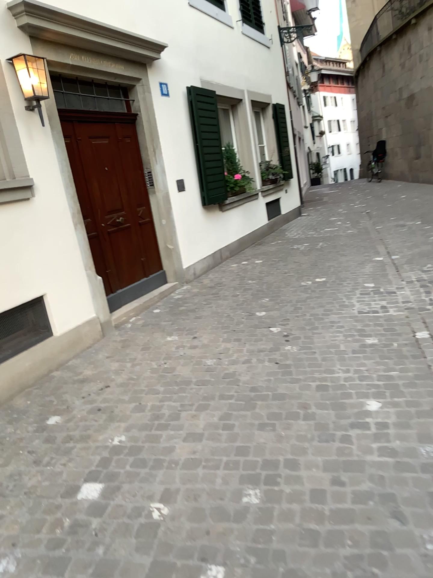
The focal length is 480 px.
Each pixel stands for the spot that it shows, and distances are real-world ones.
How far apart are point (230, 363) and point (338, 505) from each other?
163cm

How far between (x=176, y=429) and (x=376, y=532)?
49.0 inches

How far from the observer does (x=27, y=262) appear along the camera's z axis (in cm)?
372

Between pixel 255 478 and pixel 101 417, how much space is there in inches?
46.1

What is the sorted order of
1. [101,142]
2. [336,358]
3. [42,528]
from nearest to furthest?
[42,528] < [336,358] < [101,142]

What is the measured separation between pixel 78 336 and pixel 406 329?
2717 millimetres

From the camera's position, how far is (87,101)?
4.73 meters

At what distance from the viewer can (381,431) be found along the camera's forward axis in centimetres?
248

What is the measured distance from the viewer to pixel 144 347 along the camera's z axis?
13.5ft

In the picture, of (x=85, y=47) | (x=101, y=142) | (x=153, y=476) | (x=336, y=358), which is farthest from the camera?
(x=101, y=142)

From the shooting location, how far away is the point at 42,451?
2730 mm

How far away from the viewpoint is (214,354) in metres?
3.76

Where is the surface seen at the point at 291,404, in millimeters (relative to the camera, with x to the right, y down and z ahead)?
(439, 696, 2867)

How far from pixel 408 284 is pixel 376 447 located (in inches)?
111

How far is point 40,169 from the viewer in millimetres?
3914

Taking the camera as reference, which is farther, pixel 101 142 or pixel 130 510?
pixel 101 142

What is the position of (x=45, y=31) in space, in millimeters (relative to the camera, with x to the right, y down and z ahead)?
(-1406, -2085, 3924)

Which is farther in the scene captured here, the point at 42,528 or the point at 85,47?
the point at 85,47

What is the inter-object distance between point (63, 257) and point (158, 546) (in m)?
2.72

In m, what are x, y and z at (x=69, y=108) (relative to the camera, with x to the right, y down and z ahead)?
(-1.39, -1.69, 4.54)

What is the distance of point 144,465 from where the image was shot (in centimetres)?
246

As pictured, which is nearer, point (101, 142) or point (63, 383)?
point (63, 383)

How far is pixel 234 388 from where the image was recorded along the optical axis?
3156mm
